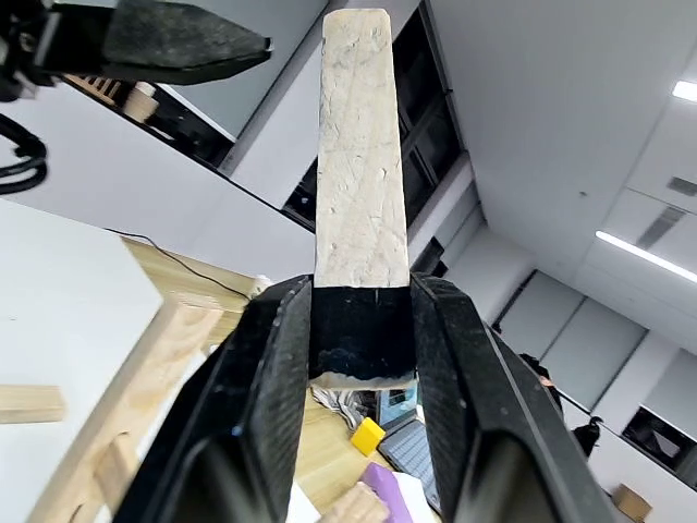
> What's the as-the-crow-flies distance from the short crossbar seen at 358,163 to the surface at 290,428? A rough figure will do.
roughly 0.08 m
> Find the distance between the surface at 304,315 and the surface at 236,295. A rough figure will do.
roughly 1.11 m
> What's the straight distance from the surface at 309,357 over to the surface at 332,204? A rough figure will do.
roughly 0.05 m
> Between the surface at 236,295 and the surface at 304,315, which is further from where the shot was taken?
the surface at 236,295
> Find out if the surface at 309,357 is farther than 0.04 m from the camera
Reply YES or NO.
YES
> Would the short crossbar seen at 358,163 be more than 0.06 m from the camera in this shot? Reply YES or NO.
YES
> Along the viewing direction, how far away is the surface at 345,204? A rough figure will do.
roughly 0.10 m
